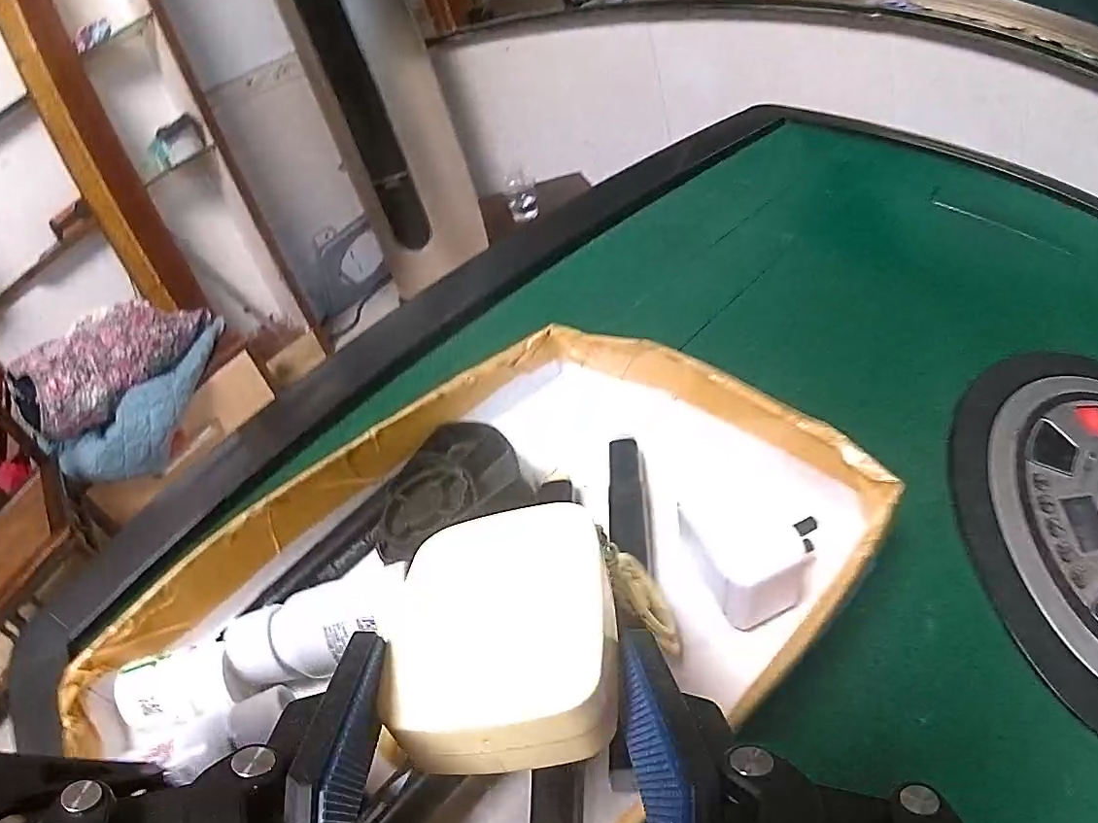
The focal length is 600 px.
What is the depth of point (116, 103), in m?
1.182
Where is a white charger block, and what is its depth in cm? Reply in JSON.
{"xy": [759, 565], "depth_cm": 16.3}
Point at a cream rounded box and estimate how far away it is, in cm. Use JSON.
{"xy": [501, 628], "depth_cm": 11.1}
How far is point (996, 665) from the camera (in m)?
0.145
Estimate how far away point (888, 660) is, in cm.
16.3
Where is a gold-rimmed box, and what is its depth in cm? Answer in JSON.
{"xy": [783, 424], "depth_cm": 18.6}
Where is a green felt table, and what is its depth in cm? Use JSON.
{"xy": [880, 278], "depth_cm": 29.1}
